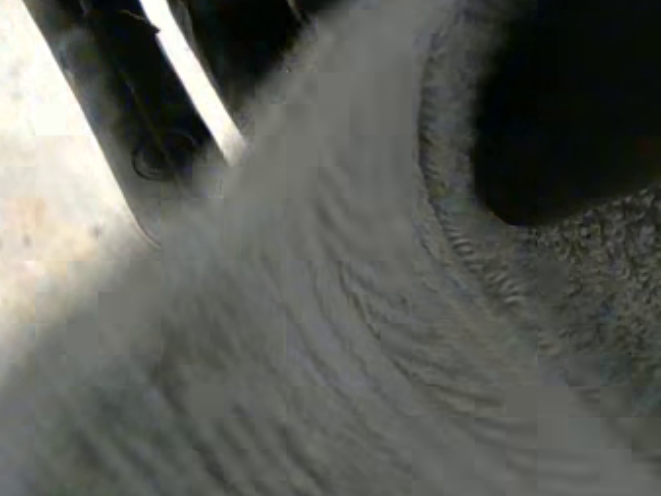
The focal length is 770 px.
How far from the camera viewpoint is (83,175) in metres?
0.721

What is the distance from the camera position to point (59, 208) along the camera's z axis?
0.719 m

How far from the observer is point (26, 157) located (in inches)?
28.65

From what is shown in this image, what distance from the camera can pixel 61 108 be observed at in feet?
2.394

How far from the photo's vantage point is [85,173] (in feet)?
2.366
